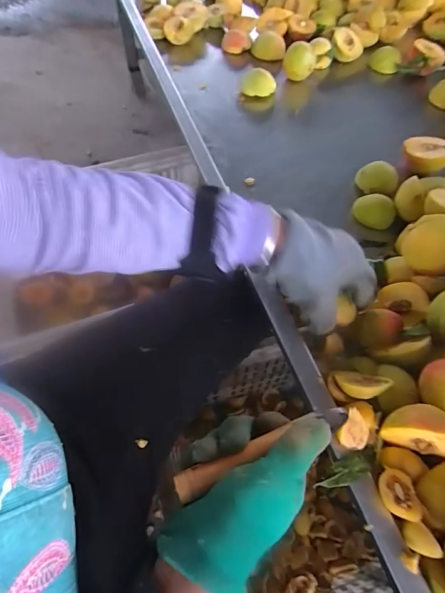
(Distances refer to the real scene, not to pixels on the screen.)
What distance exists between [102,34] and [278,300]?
5.778 ft

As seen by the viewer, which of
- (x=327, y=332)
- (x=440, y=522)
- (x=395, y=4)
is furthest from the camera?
(x=395, y=4)

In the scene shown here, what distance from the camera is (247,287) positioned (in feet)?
1.40

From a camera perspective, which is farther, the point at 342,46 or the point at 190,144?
the point at 342,46

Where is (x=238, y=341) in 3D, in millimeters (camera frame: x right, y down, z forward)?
(19, 54, 439)

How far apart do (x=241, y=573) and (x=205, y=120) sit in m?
0.63

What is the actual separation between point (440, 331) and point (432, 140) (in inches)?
13.97

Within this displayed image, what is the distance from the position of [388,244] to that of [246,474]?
377 mm

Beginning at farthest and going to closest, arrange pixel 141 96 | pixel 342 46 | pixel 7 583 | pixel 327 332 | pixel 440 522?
1. pixel 141 96
2. pixel 342 46
3. pixel 327 332
4. pixel 440 522
5. pixel 7 583

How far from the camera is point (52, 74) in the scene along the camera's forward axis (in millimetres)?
1430

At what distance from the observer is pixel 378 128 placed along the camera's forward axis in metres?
0.58

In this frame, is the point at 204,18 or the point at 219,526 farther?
the point at 204,18

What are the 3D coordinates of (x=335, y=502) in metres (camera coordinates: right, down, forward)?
(0.200, 0.367, 0.646)

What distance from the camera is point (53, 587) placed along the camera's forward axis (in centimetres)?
20.4

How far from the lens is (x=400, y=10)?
2.612 feet

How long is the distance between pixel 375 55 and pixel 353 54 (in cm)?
4.9

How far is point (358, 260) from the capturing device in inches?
13.50

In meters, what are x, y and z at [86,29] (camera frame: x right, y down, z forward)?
(-0.585, -1.146, 1.577)

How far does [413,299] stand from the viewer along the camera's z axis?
0.40 meters

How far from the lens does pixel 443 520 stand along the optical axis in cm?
28.1

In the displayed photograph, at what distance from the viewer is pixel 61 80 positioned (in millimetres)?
1404

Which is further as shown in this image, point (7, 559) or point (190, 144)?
point (190, 144)

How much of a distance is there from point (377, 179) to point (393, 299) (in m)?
0.21
